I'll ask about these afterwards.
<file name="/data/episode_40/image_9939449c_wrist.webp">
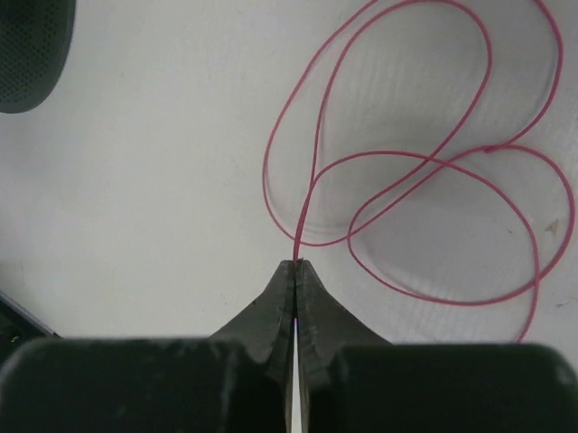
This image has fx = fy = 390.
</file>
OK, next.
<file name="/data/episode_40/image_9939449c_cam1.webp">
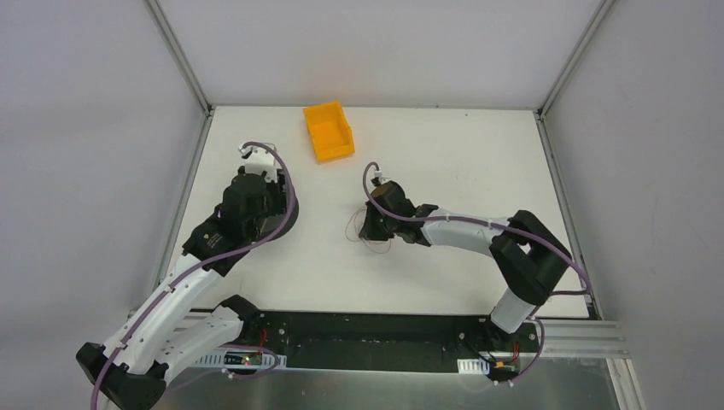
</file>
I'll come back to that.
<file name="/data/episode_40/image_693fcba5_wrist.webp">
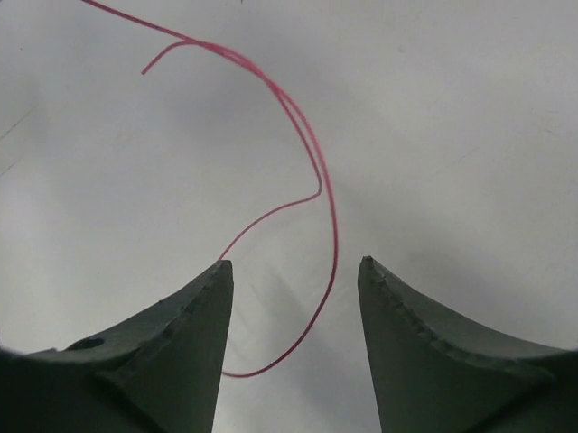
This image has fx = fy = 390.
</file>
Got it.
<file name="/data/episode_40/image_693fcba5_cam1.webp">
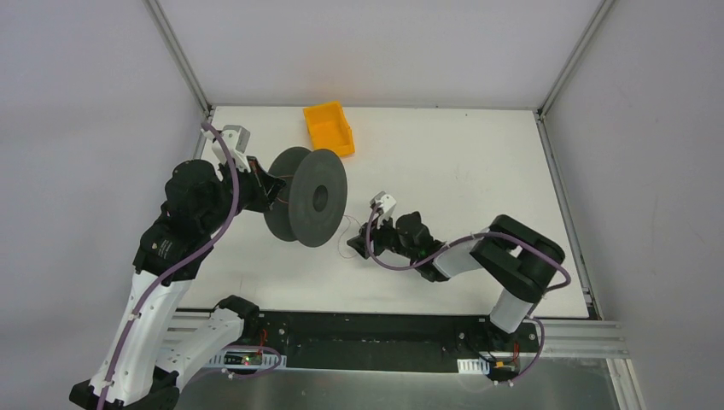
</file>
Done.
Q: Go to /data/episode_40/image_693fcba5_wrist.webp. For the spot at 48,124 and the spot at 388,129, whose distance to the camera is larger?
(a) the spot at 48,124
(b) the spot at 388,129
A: a
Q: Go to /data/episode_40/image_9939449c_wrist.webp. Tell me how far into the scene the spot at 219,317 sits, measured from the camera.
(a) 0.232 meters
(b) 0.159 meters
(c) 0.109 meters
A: a
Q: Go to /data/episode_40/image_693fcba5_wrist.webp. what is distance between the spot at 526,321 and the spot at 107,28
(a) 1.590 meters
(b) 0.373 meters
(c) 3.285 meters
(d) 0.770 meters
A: b
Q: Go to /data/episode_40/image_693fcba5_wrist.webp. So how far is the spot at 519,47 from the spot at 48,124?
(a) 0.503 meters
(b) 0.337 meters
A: b
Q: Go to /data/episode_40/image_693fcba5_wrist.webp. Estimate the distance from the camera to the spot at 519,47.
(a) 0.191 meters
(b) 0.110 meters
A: a
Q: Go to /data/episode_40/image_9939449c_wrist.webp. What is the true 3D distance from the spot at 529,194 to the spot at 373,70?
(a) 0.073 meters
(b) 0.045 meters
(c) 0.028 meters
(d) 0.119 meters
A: a
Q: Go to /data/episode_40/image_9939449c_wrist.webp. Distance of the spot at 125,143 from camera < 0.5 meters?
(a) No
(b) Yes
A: b
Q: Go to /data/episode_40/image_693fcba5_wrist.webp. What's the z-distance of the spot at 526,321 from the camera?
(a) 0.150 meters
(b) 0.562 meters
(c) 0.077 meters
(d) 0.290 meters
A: a
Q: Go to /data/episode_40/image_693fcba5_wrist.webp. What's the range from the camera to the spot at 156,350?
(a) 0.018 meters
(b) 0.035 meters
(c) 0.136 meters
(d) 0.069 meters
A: d
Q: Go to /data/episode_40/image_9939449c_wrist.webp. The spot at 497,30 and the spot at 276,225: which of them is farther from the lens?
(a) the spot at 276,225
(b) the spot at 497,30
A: a
